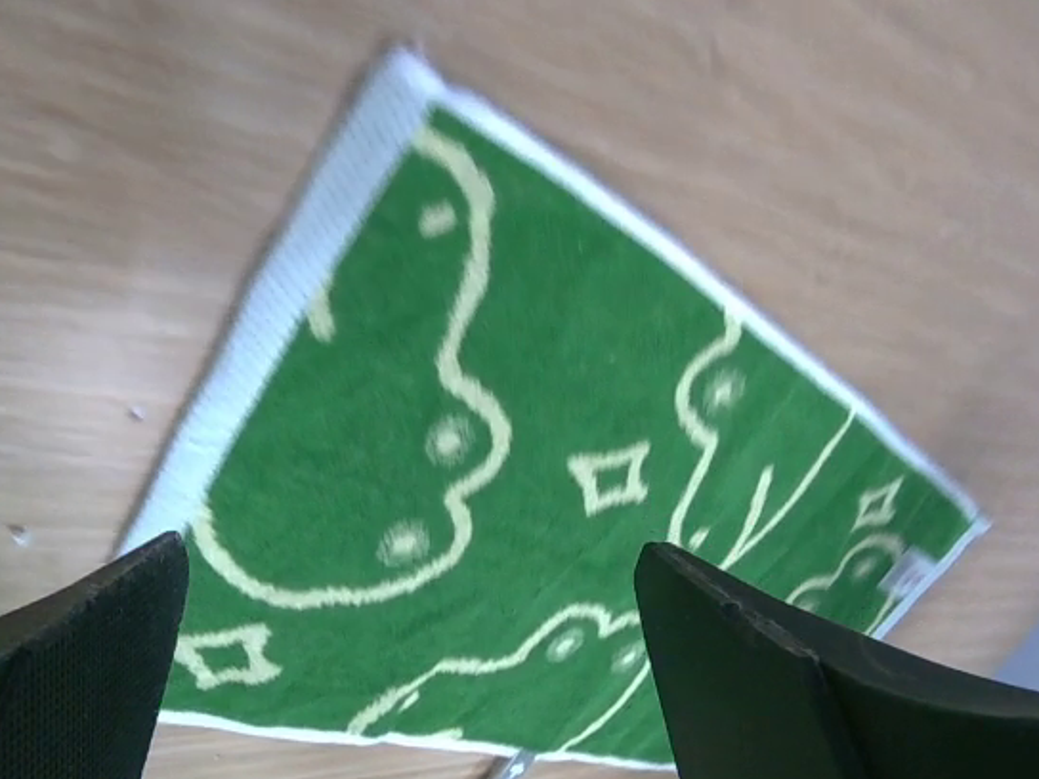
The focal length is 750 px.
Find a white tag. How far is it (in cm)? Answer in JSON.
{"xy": [911, 571], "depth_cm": 47.2}
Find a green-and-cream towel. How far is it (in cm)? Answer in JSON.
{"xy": [482, 384], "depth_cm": 25.7}
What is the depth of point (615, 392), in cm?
28.4
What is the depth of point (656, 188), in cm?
24.5
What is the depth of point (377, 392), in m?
0.24
